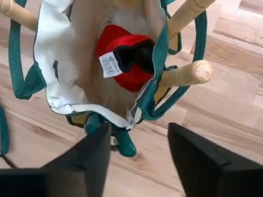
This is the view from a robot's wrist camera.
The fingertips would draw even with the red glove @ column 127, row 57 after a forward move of 79 mm.
